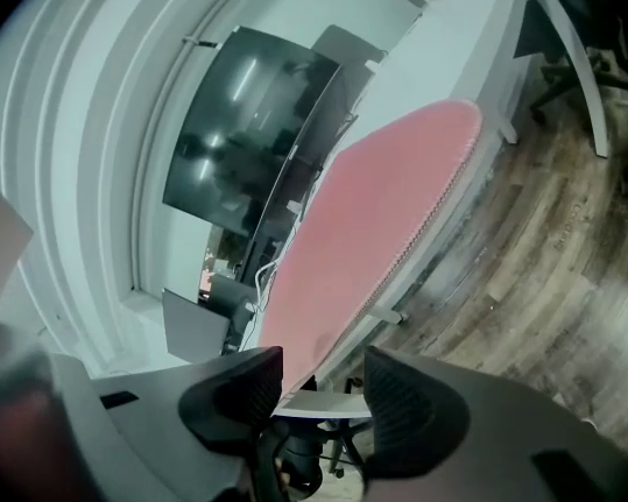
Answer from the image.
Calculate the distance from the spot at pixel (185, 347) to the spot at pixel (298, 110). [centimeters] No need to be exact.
They're about 135cm apart.

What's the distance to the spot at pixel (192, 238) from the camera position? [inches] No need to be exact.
About 40in.

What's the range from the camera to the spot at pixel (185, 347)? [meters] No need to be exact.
About 0.89m.

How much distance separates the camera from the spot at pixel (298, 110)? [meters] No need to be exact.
Looks like 0.45m.

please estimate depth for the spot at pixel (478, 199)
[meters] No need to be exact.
0.70m or so.

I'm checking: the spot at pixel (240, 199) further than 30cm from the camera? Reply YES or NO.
YES

